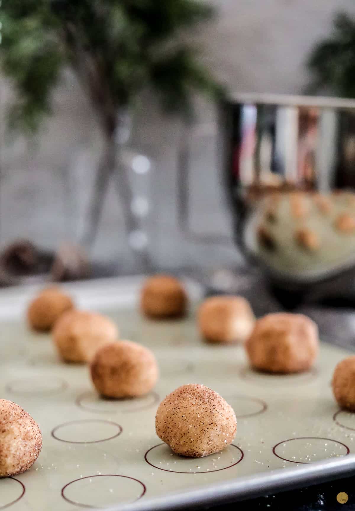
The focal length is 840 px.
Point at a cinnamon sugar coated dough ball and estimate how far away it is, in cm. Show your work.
Position in the image: (195, 421)
Edges: (156, 413), (236, 430)
Apparent span = sqrt((236 - 156)**2 + (430 - 413)**2) = 82 px
True span ~ 3.5 cm
Depth = focal length * true span / apparent span = 840 * 3.5 / 82 = 35.9 cm
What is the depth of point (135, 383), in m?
0.434
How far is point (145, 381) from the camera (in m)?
0.438
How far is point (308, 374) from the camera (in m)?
0.472
